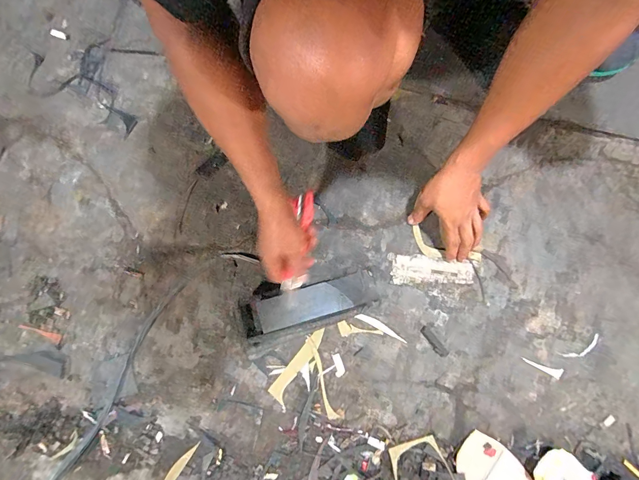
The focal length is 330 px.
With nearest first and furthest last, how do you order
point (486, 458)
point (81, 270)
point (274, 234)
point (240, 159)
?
point (240, 159) → point (274, 234) → point (486, 458) → point (81, 270)

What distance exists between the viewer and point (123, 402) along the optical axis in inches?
23.05

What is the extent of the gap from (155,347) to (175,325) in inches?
2.10

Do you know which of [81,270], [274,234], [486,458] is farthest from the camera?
[81,270]

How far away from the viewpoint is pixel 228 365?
0.60 m

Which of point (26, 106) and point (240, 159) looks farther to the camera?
point (26, 106)

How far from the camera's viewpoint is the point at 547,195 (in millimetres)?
597

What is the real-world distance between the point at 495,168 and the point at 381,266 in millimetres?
275

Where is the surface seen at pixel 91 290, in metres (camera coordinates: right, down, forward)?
(-0.420, 0.093, 0.616)

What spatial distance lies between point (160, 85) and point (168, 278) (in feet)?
1.20

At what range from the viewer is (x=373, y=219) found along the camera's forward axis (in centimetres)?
60.2

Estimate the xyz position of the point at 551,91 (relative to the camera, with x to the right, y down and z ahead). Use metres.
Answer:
(0.257, -0.164, 0.371)

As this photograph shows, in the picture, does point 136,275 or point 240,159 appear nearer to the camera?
point 240,159

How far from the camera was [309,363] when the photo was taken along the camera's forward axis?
1.911ft

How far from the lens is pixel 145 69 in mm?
638

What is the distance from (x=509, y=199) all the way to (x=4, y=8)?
1.05 meters

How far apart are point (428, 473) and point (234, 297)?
1.438 ft

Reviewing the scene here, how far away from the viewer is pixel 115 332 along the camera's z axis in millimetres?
603

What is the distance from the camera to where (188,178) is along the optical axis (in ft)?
2.06

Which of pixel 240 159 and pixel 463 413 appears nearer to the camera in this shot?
pixel 240 159

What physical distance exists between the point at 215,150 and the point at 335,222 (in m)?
0.26

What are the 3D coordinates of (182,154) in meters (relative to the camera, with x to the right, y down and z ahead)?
(-0.257, -0.162, 0.629)

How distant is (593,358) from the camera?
0.56 meters
